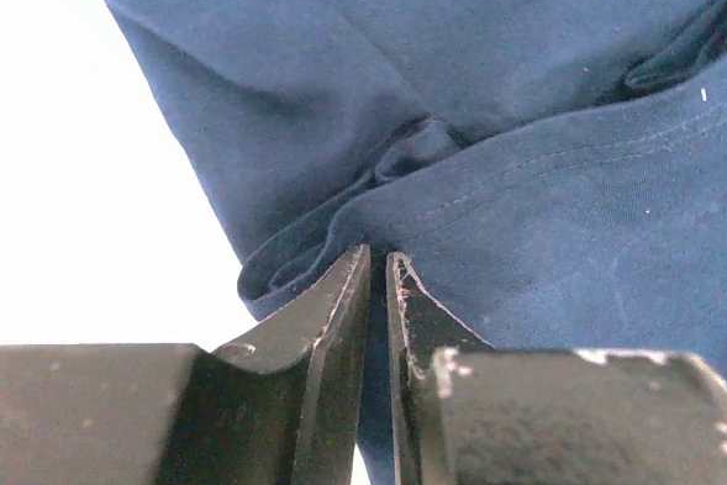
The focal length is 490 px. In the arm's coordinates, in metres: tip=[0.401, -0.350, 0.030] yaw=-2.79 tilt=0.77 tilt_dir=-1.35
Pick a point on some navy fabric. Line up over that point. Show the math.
Navy fabric: pixel (517, 226)
Spot straight below the gripper: (376, 262)
Gap right in the picture ≈ 0.047 m
Gap up in the picture ≈ 0.009 m
Picture right, in the arm's axes = (cos(yaw), sin(yaw)) = (cos(-2.79), sin(-2.79)) = (-0.939, -0.344)
Picture up, in the arm's axes = (-sin(yaw), cos(yaw)) = (0.344, -0.939)
Move = gap right × picture right + gap up × picture up = 0.047 × (-0.939, -0.344) + 0.009 × (0.344, -0.939) = (-0.041, -0.025) m
Goal = tip + move = (0.401, -0.350) + (-0.041, -0.025) = (0.360, -0.375) m
Distance to move = √((-0.041)² + (-0.025)²) = 0.048 m
Lined up before moving (within 0.02 m)? 0.048 ≥ 0.02, so no
